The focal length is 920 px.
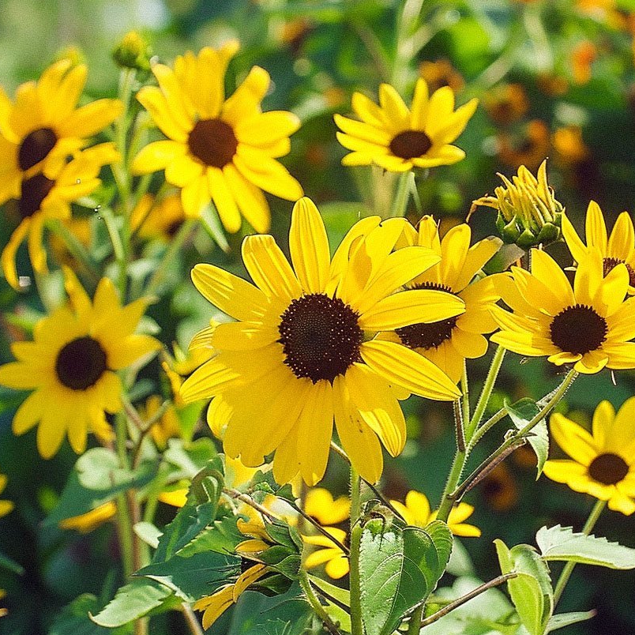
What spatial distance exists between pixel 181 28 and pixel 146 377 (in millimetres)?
682

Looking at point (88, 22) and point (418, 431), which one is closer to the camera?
point (418, 431)

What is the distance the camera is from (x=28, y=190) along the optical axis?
1.99 ft

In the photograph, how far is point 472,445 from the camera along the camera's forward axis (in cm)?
43

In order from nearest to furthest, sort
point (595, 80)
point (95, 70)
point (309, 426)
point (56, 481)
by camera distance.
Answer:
point (309, 426), point (56, 481), point (595, 80), point (95, 70)

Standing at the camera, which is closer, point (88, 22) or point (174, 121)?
point (174, 121)

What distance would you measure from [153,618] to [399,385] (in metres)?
0.45

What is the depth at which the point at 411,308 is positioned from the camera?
378mm

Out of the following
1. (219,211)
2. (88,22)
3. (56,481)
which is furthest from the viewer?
(88,22)

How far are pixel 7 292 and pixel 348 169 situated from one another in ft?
1.85

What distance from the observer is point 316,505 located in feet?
2.02

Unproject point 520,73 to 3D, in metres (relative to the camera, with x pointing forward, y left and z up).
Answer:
(1.46, -0.32, 0.39)

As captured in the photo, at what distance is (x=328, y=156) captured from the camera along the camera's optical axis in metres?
1.48

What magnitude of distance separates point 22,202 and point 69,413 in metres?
0.15

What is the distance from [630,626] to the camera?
43.5 inches

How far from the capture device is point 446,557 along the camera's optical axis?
0.38 metres

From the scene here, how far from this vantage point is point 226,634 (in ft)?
2.50

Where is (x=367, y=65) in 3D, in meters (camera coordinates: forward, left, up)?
(1.53, -0.08, 0.42)

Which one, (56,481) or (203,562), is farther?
(56,481)

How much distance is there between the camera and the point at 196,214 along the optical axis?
1.79 ft

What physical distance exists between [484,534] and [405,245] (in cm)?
76

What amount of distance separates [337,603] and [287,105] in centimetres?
85

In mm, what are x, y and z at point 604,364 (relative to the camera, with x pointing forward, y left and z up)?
(376, -118, -19)
